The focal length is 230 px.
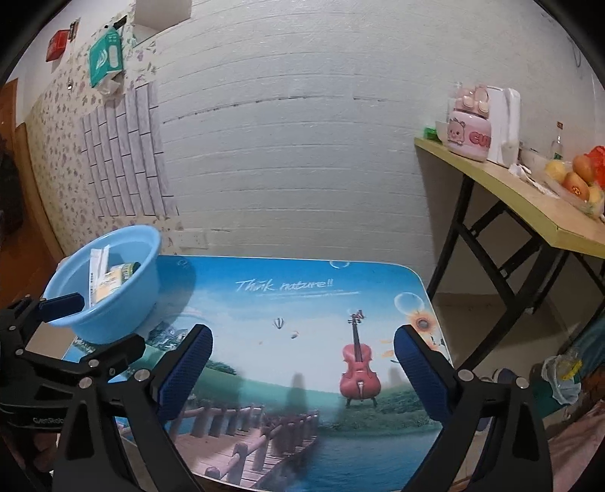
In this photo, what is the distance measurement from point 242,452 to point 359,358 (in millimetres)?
170

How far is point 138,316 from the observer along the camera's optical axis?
0.266 metres

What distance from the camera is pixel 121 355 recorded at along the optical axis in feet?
0.326

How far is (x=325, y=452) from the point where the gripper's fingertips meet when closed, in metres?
0.150

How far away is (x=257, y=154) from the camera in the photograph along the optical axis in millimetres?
704

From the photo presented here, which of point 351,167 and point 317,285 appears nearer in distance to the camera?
point 317,285

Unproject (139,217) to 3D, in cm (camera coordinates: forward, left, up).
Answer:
(91.4, 80.0, 20.6)

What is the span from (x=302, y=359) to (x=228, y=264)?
0.768 feet

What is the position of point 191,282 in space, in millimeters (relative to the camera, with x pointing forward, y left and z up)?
(372, 197, -39)

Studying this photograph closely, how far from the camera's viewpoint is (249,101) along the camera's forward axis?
596 mm

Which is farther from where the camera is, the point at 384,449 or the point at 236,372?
the point at 236,372

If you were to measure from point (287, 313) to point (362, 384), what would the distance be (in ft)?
0.463

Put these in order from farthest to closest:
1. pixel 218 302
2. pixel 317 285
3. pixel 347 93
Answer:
1. pixel 347 93
2. pixel 317 285
3. pixel 218 302

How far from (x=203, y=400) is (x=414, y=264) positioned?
0.896 metres

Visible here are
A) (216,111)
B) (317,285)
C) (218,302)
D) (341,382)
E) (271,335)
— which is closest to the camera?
(341,382)

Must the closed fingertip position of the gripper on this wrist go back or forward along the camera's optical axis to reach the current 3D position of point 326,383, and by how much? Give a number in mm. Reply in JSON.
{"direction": "forward", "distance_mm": 98}

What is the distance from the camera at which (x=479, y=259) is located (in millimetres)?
488

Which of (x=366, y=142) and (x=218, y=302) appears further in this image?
(x=366, y=142)

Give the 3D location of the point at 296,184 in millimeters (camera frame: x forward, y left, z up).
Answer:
(757, 24, 254)

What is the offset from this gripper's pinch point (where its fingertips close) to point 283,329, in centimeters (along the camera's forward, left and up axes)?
(16.3, 2.6, -5.4)

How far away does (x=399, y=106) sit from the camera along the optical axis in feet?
1.795

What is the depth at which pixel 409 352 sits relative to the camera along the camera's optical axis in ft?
0.298

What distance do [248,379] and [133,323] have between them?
7.52 inches

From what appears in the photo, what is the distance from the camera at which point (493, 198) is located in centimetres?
55.4

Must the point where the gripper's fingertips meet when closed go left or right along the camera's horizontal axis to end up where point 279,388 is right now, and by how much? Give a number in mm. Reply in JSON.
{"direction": "left", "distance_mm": 27}

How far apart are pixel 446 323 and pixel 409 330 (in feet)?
3.528

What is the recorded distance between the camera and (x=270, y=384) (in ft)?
0.741
